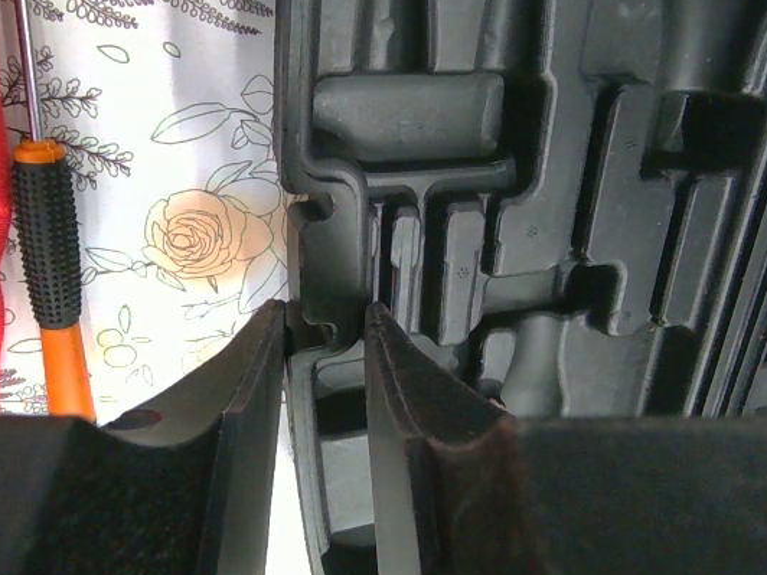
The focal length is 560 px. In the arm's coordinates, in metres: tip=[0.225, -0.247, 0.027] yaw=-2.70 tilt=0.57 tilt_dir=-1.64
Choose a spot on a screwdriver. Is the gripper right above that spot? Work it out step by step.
Screwdriver: at (42, 189)
Where the gripper would land: (322, 313)
Offset right in the image ≈ -0.063 m
Offset up in the image ≈ 0.038 m
Image right, in the arm's axes = (cos(yaw), sin(yaw)) = (cos(-2.70), sin(-2.70)) = (-0.904, -0.427)
Image up, in the arm's axes = (-sin(yaw), cos(yaw)) = (0.427, -0.904)
Move = offset right × image right + offset up × image up = -0.063 × (-0.904, -0.427) + 0.038 × (0.427, -0.904) = (0.073, -0.007) m
Target = tip + move = (0.225, -0.247) + (0.073, -0.007) = (0.298, -0.254) m
Length of the move = √(0.073² + (-0.007)²) = 0.073 m
Lined up (within 0.02 m)? 0.073 ≥ 0.02, so no
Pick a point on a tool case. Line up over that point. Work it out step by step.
Tool case: at (537, 146)
Where the gripper would land: (322, 313)
Offset right in the image ≈ 0.057 m
Offset up in the image ≈ 0.043 m
Image right, in the arm's axes = (cos(yaw), sin(yaw)) = (cos(-2.70), sin(-2.70)) = (-0.904, -0.427)
Image up, in the arm's axes = (-sin(yaw), cos(yaw)) = (0.427, -0.904)
Move = offset right × image right + offset up × image up = 0.057 × (-0.904, -0.427) + 0.043 × (0.427, -0.904) = (-0.033, -0.063) m
Target = tip + move = (0.225, -0.247) + (-0.033, -0.063) = (0.192, -0.310) m
Length of the move = √((-0.033)² + (-0.063)²) = 0.071 m
Lined up already (within 0.02 m)? 0.071 ≥ 0.02, so no
